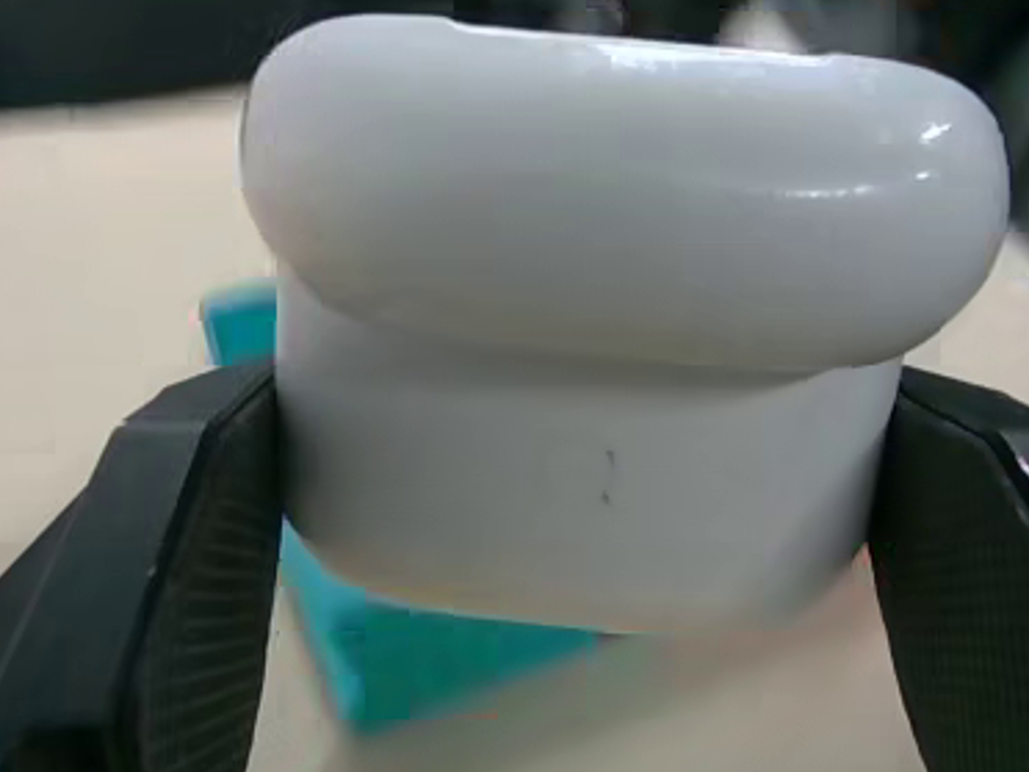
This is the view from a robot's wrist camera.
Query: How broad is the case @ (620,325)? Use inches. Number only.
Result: 1.9
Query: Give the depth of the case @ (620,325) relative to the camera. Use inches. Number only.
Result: 3.0
